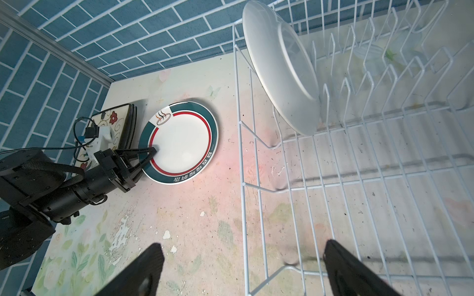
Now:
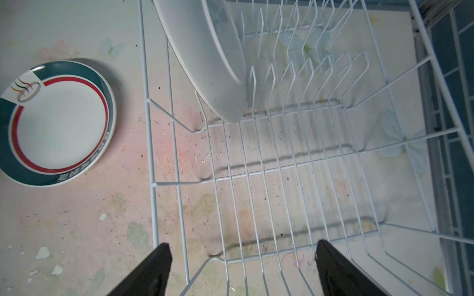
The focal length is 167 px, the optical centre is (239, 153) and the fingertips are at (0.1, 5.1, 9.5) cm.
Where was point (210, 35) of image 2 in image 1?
[287, 67]
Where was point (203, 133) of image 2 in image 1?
[278, 149]
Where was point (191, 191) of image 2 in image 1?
[268, 199]
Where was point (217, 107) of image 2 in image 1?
[293, 122]
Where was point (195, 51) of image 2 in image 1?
[276, 81]
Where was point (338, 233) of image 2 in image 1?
[462, 271]
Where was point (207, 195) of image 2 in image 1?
[282, 205]
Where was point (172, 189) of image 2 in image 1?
[252, 196]
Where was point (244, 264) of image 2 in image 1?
[322, 280]
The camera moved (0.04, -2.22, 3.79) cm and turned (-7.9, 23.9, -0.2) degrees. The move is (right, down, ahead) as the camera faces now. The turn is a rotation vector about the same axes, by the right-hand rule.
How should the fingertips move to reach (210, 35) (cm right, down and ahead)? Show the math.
Same point in image 1: (287, 67)
Lens distortion: small
Without the rotation = (287, 67) rotated by (7.9, -23.9, 0.2) degrees = (217, 39)
Disparity in x = 217 - 210 = 7 px, too small to triangulate
Depth by eye ~ 15.8 cm
Right of the camera ~ -2.7 cm
Down from the camera ~ -10.4 cm
From the fingertips = (right, down, depth) - fingertips = (-2.7, -10.4, 15.8) - (0.1, 5.1, 9.5) = (-2.8, -15.5, 6.3) cm
If I closed now, would that point be between the fingertips? no
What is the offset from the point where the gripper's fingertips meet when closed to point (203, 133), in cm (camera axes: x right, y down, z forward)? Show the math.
Same point in image 1: (278, 149)
Lens distortion: small
Without the rotation = (278, 149) rotated by (7.9, -23.9, 0.2) degrees = (207, 126)
Disparity in y = 126 - 133 = -7 px, too small to triangulate
Depth by eye ~ 29.6 cm
Right of the camera ~ -6.3 cm
Down from the camera ~ -3.2 cm
From the fingertips = (right, down, depth) - fingertips = (-6.3, -3.2, 29.6) - (0.1, 5.1, 9.5) = (-6.4, -8.3, 20.1) cm
If I closed now, would that point be between the fingertips? no
